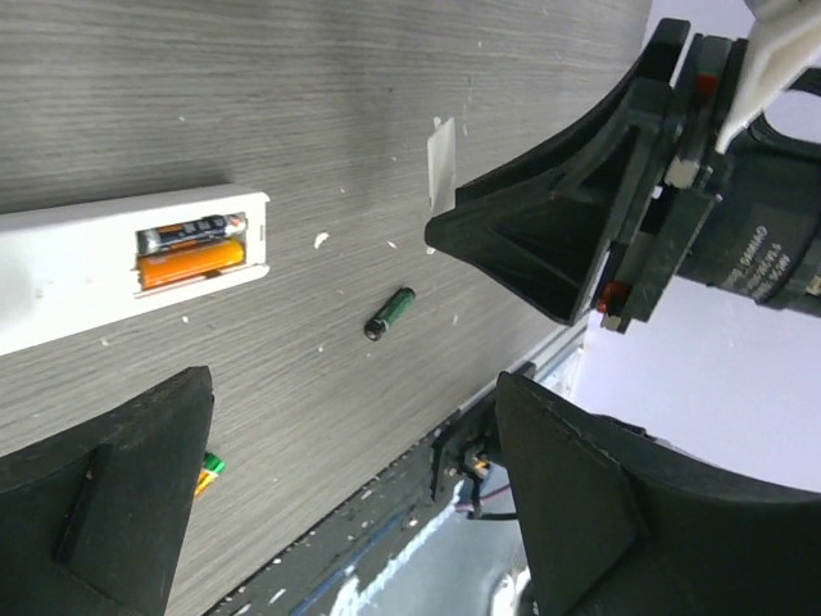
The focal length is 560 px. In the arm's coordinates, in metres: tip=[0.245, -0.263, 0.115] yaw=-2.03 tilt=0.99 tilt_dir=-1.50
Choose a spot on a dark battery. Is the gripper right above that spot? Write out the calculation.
Dark battery: pixel (190, 232)
Going straight down, the gripper lands at: (168, 302)
Gap right in the picture ≈ 0.013 m
Gap up in the picture ≈ 0.022 m
Picture right, in the arm's axes = (cos(yaw), sin(yaw)) = (cos(-2.03), sin(-2.03)) = (-0.443, -0.896)
Picture up, in the arm's axes = (-sin(yaw), cos(yaw)) = (0.896, -0.443)
Move = gap right × picture right + gap up × picture up = 0.013 × (-0.443, -0.896) + 0.022 × (0.896, -0.443) = (0.014, -0.021) m
New position = tip + move = (0.245, -0.263) + (0.014, -0.021) = (0.259, -0.284) m
Distance to move = √(0.014² + (-0.021)²) = 0.025 m
Lined up (within 0.02 m)? 0.025 ≥ 0.02, so no
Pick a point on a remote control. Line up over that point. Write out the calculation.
Remote control: pixel (36, 276)
Going straight down, the gripper lands at: (168, 302)
Gap right in the picture ≈ -0.041 m
Gap up in the picture ≈ 0.021 m
Picture right, in the arm's axes = (cos(yaw), sin(yaw)) = (cos(-2.03), sin(-2.03)) = (-0.443, -0.896)
Picture up, in the arm's axes = (-sin(yaw), cos(yaw)) = (0.896, -0.443)
Move = gap right × picture right + gap up × picture up = -0.041 × (-0.443, -0.896) + 0.021 × (0.896, -0.443) = (0.037, 0.027) m
New position = tip + move = (0.245, -0.263) + (0.037, 0.027) = (0.282, -0.236) m
Distance to move = √(0.037² + 0.027²) = 0.046 m
Lined up before moving (within 0.02 m)? 0.046 ≥ 0.02, so no
